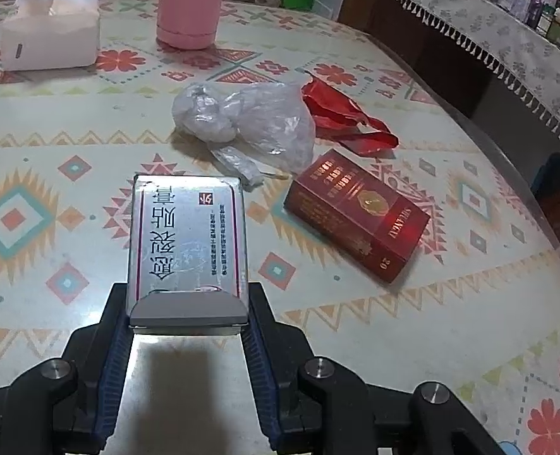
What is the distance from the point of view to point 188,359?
0.559 feet

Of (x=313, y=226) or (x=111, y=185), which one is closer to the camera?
(x=111, y=185)

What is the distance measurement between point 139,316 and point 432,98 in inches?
19.48

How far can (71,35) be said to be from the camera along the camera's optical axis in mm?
275

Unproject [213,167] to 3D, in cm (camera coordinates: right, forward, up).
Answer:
(-4.5, 26.4, 4.1)

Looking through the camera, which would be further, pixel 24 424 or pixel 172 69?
pixel 172 69

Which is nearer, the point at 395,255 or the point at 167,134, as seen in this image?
the point at 395,255

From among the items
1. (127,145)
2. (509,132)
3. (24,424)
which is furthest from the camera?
(509,132)

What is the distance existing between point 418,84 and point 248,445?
19.63 inches

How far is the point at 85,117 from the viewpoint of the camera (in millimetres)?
261

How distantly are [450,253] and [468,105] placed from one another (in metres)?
1.676

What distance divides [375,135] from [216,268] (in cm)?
26.5

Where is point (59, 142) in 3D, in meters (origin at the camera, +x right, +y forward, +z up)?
(-0.153, 0.236, 0.059)

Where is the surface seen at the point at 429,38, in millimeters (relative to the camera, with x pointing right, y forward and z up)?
(602, 1271, 679)

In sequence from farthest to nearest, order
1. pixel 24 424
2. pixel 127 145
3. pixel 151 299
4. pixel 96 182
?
pixel 127 145 > pixel 96 182 > pixel 151 299 > pixel 24 424

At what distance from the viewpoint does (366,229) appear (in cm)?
23.1

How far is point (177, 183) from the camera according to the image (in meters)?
0.116

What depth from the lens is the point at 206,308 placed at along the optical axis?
102mm

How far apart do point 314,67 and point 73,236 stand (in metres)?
0.343

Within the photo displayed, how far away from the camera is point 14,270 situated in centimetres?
16.7

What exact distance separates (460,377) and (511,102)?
172.9 centimetres

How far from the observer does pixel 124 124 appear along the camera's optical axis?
268 millimetres

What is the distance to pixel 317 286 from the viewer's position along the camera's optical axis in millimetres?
222
